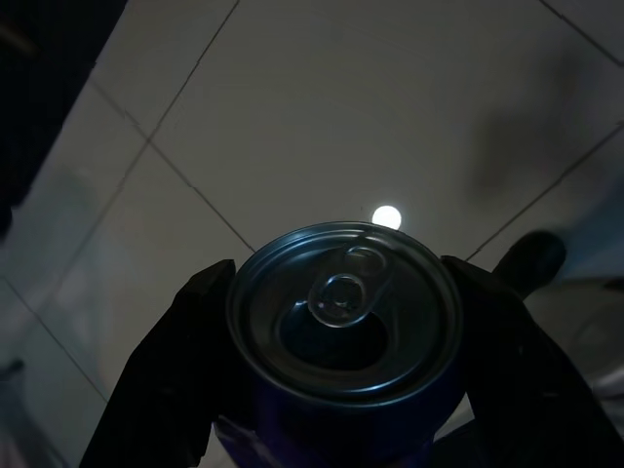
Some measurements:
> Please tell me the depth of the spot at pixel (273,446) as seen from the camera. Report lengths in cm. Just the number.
7.3
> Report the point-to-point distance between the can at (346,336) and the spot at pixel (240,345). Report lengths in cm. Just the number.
2.1
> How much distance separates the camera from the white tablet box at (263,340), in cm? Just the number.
White tablet box not visible
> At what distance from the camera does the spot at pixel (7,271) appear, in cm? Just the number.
90.1
